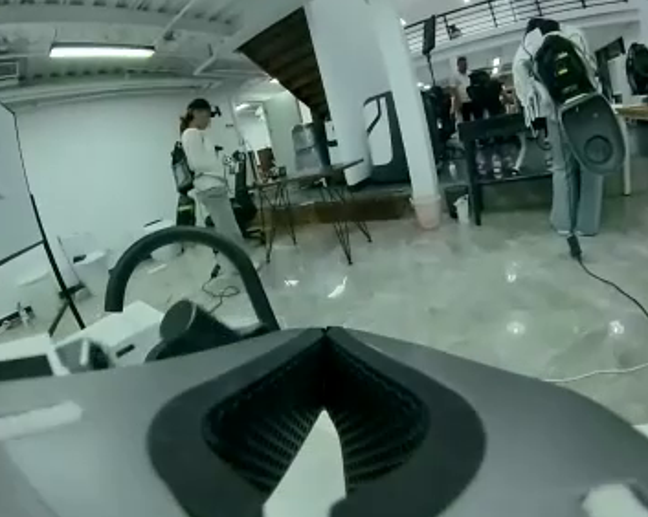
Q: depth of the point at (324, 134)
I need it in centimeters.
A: 386.6 centimeters
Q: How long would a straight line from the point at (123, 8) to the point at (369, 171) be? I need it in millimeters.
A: 3311 millimeters
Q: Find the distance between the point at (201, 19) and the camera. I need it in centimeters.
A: 236.8 centimeters
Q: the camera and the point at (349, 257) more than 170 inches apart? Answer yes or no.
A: no
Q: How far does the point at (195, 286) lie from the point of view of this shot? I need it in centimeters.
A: 246.5 centimeters
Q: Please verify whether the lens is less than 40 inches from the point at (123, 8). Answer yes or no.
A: no
